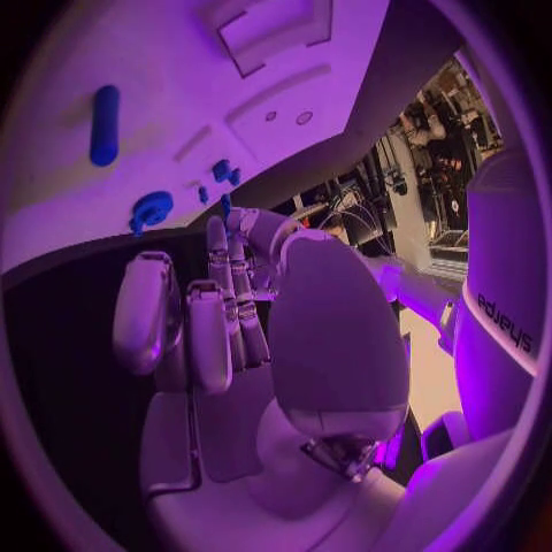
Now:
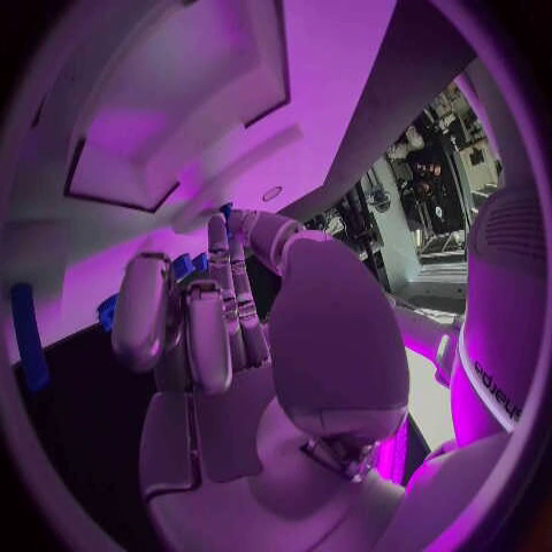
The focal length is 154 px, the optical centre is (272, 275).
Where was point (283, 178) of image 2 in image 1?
[314, 107]
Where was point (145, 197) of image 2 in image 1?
[242, 64]
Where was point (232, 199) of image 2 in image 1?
[276, 111]
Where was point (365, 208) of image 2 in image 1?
[380, 177]
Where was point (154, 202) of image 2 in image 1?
[244, 72]
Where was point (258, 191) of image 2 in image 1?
[294, 113]
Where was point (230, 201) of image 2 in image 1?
[274, 113]
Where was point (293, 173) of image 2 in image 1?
[321, 107]
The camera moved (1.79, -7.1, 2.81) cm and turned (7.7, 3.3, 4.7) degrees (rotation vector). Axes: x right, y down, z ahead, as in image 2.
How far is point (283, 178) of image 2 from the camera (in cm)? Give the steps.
In image 1: (314, 107)
Lens distortion: too large to triangulate
Depth: about 14.4 cm
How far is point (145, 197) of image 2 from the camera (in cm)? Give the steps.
In image 1: (242, 64)
Lens distortion: too large to triangulate
Depth: about 4.4 cm
